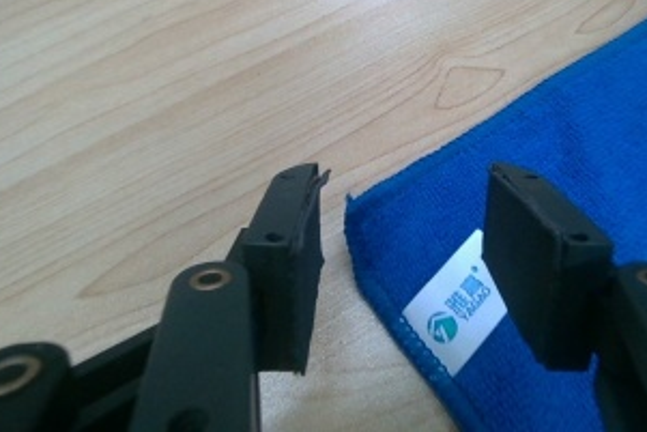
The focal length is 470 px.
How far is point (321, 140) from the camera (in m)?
0.16
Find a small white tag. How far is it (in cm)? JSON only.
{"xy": [454, 312], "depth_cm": 13.2}
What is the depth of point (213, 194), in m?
0.15
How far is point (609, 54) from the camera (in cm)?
17.5
